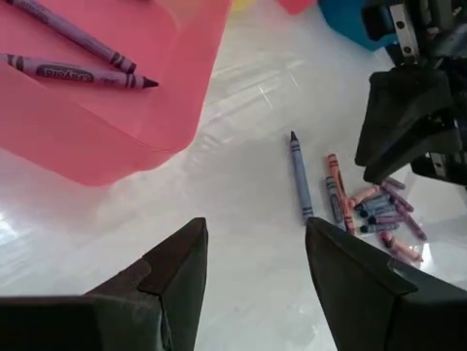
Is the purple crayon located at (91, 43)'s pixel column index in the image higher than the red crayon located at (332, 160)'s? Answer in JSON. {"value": "no"}
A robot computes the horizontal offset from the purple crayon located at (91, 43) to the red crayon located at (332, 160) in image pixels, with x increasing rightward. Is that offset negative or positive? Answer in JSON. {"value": "positive"}
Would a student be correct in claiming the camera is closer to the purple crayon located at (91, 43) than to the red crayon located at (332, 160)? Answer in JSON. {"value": "yes"}
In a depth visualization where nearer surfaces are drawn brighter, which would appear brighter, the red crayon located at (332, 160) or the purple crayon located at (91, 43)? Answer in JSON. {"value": "the purple crayon"}
